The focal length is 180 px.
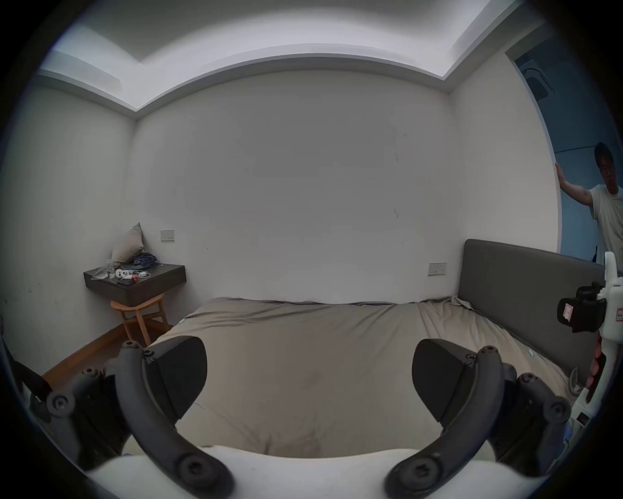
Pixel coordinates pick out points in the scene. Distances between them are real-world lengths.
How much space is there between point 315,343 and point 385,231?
84.1 cm

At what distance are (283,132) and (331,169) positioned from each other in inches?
17.16

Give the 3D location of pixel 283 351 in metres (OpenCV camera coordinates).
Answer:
(-0.126, 0.456, 0.748)

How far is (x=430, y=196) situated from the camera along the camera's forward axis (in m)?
1.14

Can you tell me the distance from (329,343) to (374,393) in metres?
0.36

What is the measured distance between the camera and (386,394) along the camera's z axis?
0.48 meters

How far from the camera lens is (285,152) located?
3.717 feet

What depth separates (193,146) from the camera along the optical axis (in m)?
1.13

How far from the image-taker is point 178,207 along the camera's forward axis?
3.952 feet

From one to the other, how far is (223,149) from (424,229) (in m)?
1.58

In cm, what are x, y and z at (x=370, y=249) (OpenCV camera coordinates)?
(40.0, -0.7, 121.2)

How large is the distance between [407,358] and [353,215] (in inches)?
35.19

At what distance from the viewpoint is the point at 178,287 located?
51.55 inches

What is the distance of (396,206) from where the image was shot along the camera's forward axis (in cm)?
116.5

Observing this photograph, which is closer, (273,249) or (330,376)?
(330,376)

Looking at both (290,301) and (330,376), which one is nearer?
(330,376)

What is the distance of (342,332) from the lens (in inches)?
35.94

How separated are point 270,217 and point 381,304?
0.99 metres

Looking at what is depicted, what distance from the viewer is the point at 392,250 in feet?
3.97

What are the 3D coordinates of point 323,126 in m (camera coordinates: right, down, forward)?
(0.085, -0.860, 1.097)
